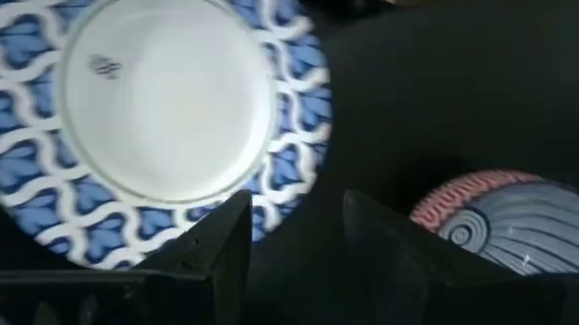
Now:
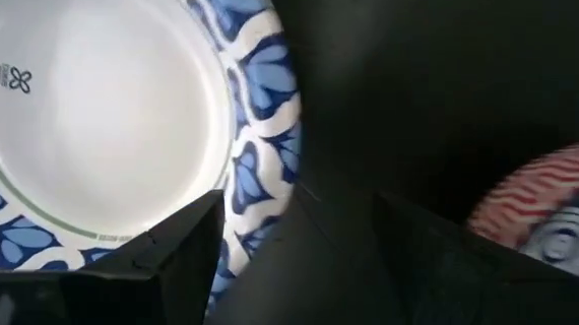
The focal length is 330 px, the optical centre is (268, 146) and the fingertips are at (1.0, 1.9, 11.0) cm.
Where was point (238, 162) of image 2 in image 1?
[277, 156]
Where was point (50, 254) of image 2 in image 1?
[112, 206]
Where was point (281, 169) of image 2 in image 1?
[314, 164]
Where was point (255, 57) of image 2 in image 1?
[311, 92]
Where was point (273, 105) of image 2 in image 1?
[317, 123]
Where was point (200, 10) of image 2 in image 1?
[273, 53]
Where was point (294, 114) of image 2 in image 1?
[329, 131]
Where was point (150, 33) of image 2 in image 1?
[222, 54]
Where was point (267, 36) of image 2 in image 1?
[323, 83]
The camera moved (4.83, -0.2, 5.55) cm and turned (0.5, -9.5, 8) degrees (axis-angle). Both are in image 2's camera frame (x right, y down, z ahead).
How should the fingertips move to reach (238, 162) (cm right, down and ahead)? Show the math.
Match in image 1: (277, 156)
Lens distortion: small
Without the rotation = (277, 156) rotated by (-0.5, 9.5, -8) degrees = (334, 154)
Shift in x = 334 - 238 = 96 px
Pixels from centre = 334 - 268 = 66 px
Depth = (focal length * move right - pixels from centre * move ahead) / shift = (330 * 4.83 - 66 * 5.55) / 96 = (1593.9 - 366.3) / 96 = 1227.6 / 96 = 12.8 cm
Right of the camera = (x - centre x) * depth / focal length = (238 - 268) * 12.8 / 330 = -1.2 cm
Down from the camera = (y - centre y) * depth / focal length = (162 - 146) * 12.8 / 330 = 0.6 cm
Offset = (right, down, depth) - fingertips = (-1.2, 0.6, 12.8) - (1.0, 1.9, 11.0) = (-2.2, -1.3, 1.8) cm
Between the fingers? no
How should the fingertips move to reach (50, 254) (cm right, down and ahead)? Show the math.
Match in image 1: (112, 206)
Lens distortion: small
Without the rotation = (112, 206) rotated by (-0.5, 9.5, -8) degrees = (183, 222)
Shift in x = 183 - 50 = 133 px
Pixels from centre = 183 - 268 = -85 px
Depth = (focal length * move right - pixels from centre * move ahead) / shift = (330 * 4.83 - (-85) * 5.55) / 133 = (1593.9 - (-471.75)) / 133 = 2065.65 / 133 = 15.5 cm
Right of the camera ~ -10.4 cm
Down from the camera ~ 5.1 cm
Offset = (right, down, depth) - fingertips = (-10.4, 5.1, 15.5) - (1.0, 1.9, 11.0) = (-11.4, 3.2, 4.5) cm
Between the fingers? no
